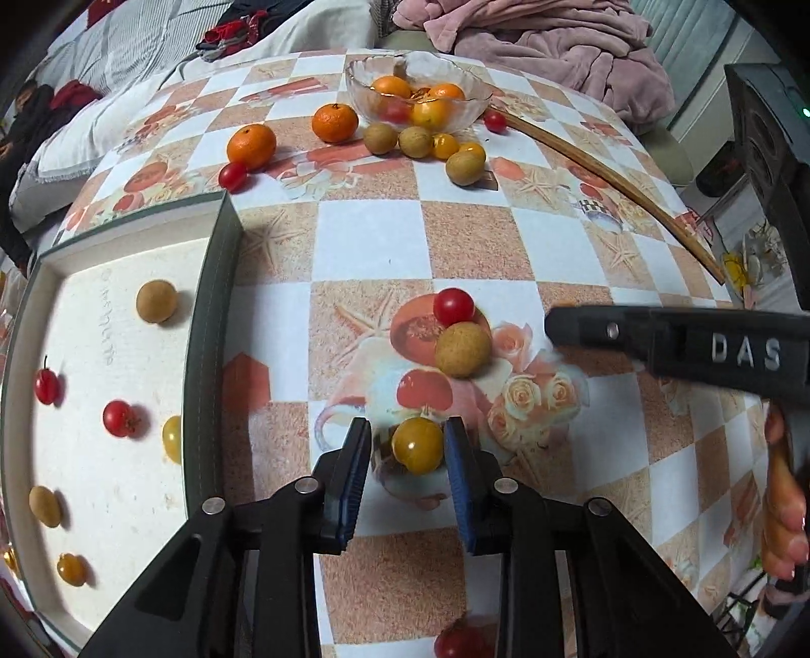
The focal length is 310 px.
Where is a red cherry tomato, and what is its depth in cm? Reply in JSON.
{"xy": [454, 306], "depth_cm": 14.7}
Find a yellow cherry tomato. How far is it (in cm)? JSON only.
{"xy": [418, 446], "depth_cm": 10.8}
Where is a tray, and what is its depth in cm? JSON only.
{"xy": [213, 324], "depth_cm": 12.8}
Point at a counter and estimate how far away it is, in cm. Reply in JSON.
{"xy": [370, 243], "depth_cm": 17.4}
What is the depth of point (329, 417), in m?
0.137
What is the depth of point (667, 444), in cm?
15.2
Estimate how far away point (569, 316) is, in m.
0.121
